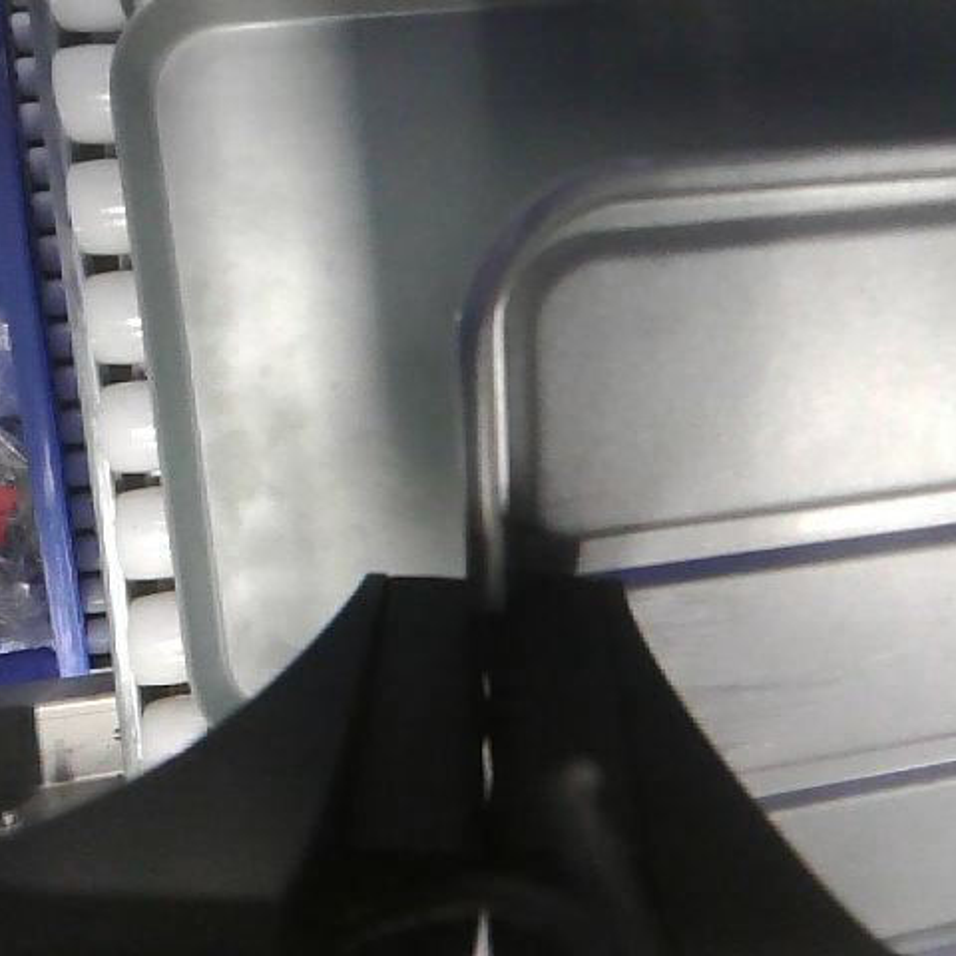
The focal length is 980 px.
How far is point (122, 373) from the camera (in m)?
0.30
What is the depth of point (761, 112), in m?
0.35
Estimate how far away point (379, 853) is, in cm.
7.4
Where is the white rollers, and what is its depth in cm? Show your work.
Location: (106, 321)
Opposite edges: (87, 323), (139, 318)
Size in the image = √((139 - 87)² + (323 - 318)²) = 52 px
Physical size ≈ 1.5 cm
Distance = focal length · physical size / size in the image = 980 · 1.5 / 52 = 28.3 cm
